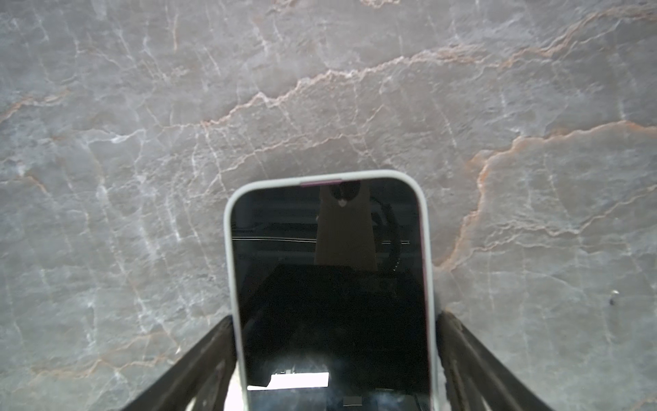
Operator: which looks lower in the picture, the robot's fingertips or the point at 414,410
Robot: the point at 414,410
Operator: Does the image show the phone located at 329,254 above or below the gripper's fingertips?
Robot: above
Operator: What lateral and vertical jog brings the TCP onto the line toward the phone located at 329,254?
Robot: 0.2 cm left, then 3.0 cm up
